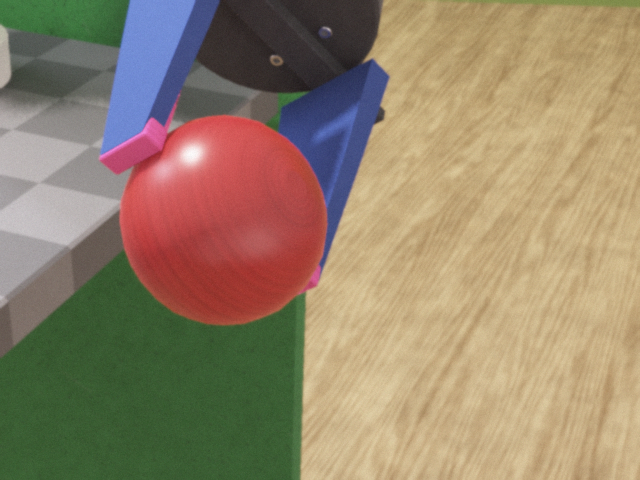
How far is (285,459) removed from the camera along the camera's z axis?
1.012 m

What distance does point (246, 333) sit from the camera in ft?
3.178

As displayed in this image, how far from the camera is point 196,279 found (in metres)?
0.337

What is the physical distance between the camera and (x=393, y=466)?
172.1 centimetres

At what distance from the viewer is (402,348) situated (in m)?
1.980

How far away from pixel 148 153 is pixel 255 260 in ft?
0.143

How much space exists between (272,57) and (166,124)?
4.10 inches

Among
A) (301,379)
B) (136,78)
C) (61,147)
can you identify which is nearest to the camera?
(136,78)

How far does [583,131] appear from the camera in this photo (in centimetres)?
276.4

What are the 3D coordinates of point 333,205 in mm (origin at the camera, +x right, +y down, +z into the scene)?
(4, -11, 395)

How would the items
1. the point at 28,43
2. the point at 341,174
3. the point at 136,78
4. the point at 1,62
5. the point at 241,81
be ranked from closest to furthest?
1. the point at 136,78
2. the point at 341,174
3. the point at 241,81
4. the point at 1,62
5. the point at 28,43

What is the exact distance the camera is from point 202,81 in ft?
2.692

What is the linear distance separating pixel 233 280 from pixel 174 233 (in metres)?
0.020

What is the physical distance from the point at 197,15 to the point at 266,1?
0.187 ft

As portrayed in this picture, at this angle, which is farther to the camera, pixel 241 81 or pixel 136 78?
pixel 241 81

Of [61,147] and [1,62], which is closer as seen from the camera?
[61,147]

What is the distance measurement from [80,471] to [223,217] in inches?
32.71

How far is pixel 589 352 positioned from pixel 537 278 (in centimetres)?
23.5

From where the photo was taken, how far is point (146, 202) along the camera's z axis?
1.114 ft

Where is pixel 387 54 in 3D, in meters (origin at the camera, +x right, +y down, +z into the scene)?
(0.172, -0.473, 3.156)

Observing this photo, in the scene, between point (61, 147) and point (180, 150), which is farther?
point (61, 147)

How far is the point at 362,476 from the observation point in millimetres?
1700

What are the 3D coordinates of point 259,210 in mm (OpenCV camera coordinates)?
(-16, -8, 335)
